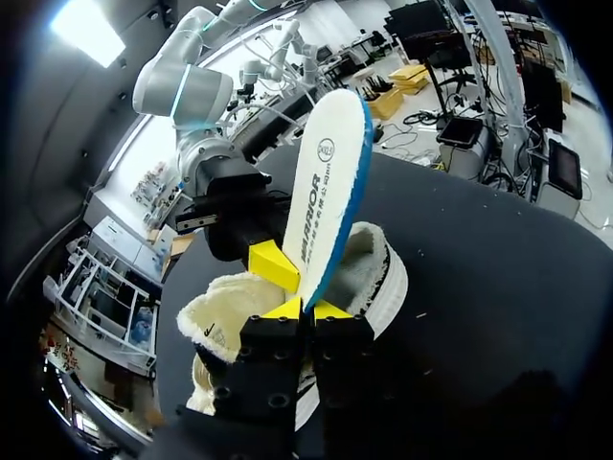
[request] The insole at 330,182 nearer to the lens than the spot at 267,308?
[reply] Yes
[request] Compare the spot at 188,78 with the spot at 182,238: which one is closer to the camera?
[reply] The spot at 188,78
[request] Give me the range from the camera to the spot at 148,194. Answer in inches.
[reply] ~143.7 inches
